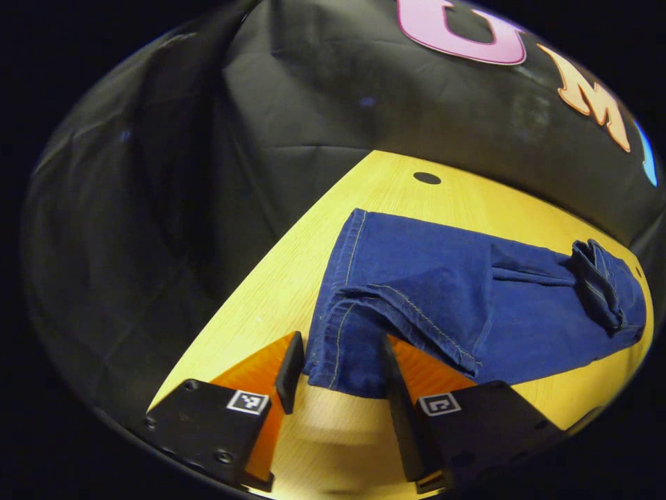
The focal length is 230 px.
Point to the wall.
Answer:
[291, 104]

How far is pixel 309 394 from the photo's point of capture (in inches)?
4.38

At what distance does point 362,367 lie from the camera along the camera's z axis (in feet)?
0.38

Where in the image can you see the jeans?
[456,291]

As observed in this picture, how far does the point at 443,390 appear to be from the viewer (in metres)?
0.06

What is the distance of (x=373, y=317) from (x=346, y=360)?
0.118 ft

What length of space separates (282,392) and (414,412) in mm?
52

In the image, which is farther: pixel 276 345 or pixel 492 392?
pixel 276 345

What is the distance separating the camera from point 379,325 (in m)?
0.13

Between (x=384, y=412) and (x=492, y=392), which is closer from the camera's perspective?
(x=492, y=392)

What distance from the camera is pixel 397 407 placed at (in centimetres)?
6.9

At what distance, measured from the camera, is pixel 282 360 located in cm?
9.2

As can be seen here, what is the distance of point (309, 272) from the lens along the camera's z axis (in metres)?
0.19

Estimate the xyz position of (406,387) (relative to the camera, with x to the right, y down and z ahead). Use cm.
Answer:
(2.8, 6.2, 6.8)

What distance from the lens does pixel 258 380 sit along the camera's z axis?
73 millimetres

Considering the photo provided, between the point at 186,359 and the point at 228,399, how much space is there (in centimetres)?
11.8

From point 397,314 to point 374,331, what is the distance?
20mm

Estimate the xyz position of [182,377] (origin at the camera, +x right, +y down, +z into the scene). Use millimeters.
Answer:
(-117, 109, 113)
